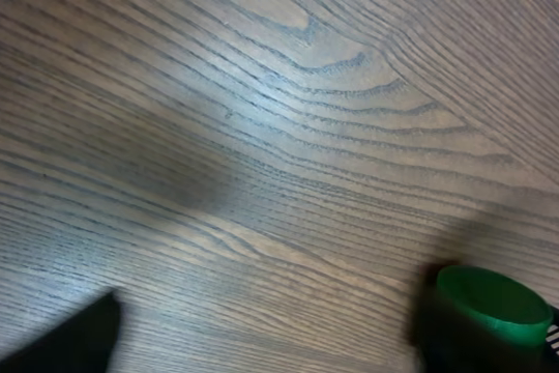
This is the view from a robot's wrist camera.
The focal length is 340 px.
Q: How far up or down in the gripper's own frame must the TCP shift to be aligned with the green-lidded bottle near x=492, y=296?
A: 95 millimeters down
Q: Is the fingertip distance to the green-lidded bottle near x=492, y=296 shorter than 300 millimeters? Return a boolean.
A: true
